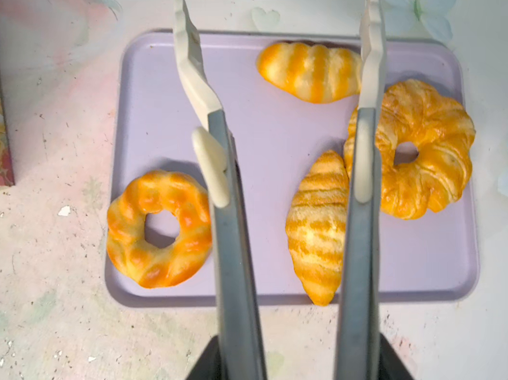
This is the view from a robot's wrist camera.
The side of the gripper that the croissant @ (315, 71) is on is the right.
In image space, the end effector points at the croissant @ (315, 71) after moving up.
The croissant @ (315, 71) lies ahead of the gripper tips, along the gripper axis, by 27.8 cm.
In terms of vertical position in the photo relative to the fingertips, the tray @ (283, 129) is further up.
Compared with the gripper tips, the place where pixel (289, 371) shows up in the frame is lower.
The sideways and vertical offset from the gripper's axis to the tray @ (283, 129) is 0.6 cm left and 4.3 cm down.
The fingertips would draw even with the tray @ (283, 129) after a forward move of 27.8 cm.
